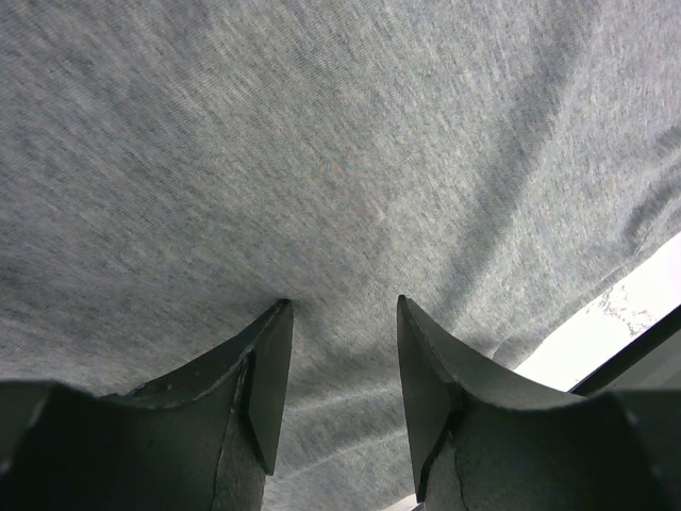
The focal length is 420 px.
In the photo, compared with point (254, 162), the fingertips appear lower.
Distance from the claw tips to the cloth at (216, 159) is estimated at 2.6 inches.
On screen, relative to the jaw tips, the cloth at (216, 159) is higher.
